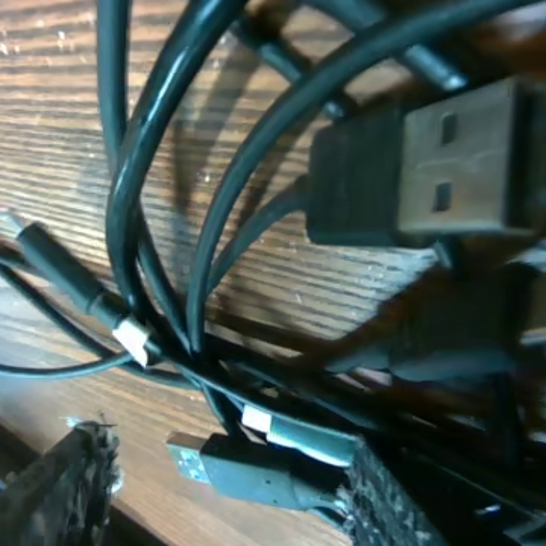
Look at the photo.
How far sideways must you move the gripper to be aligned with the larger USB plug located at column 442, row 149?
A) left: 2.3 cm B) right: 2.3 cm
B
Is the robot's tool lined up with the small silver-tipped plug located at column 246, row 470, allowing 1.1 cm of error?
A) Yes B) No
B
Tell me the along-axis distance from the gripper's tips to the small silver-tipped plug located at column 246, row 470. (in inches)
0.8 in
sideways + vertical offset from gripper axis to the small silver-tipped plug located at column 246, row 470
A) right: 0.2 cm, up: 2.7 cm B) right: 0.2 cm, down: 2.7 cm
B
